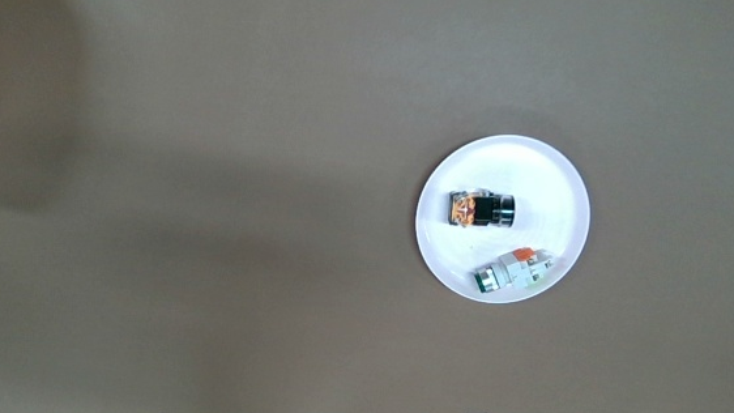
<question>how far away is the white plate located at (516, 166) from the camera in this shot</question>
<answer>53.9 centimeters</answer>
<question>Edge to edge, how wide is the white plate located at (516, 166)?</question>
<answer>18.5 centimeters</answer>
